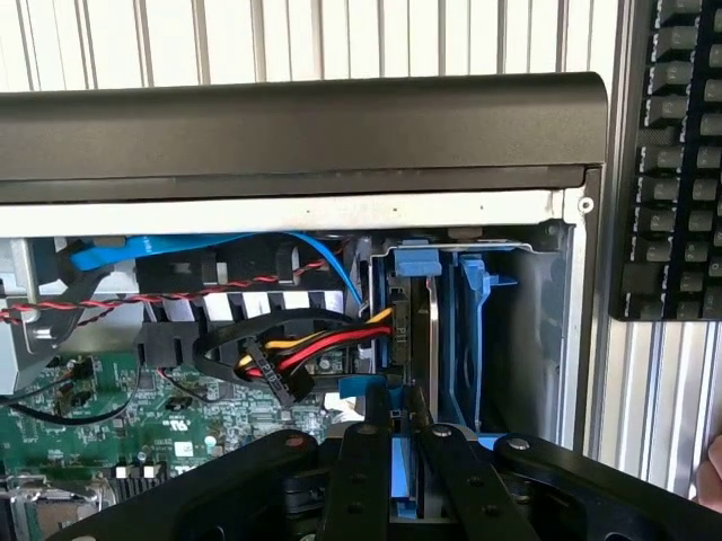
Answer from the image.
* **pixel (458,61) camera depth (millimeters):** 298
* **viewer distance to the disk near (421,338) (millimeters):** 172
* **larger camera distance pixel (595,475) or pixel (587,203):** pixel (587,203)
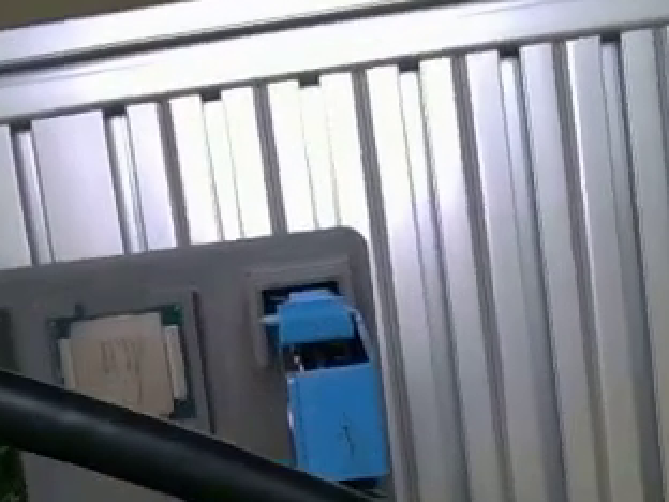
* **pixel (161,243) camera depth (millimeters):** 346
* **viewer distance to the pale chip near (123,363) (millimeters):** 324
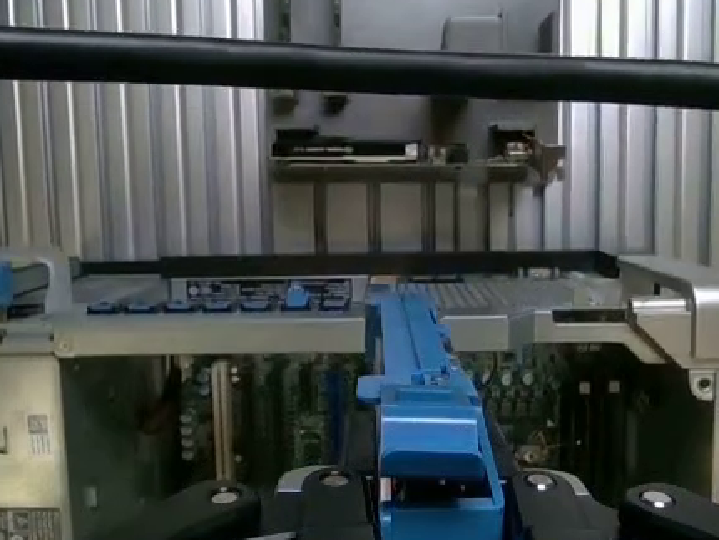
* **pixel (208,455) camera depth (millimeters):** 487
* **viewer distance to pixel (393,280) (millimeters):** 462
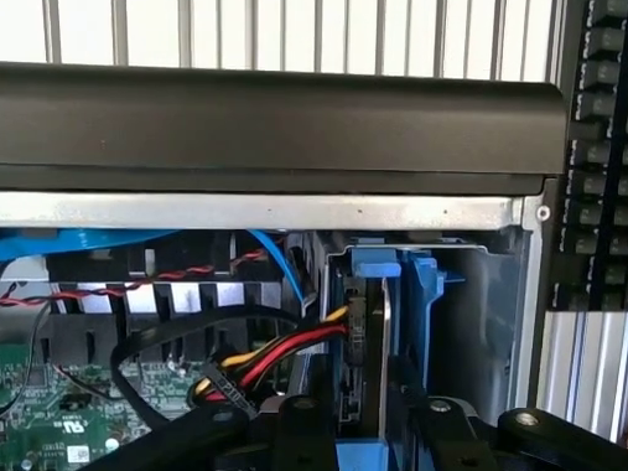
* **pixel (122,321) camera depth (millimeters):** 232
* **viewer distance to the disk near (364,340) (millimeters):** 179
